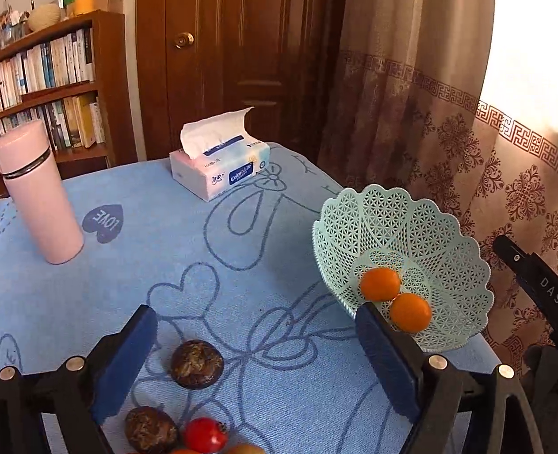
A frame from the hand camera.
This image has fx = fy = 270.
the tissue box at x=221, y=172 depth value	35.4 cm
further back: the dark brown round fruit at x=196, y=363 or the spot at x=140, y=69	the spot at x=140, y=69
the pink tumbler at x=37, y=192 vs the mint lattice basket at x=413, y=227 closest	the pink tumbler
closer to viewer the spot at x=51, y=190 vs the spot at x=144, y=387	the spot at x=144, y=387
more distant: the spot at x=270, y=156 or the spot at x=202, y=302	the spot at x=270, y=156
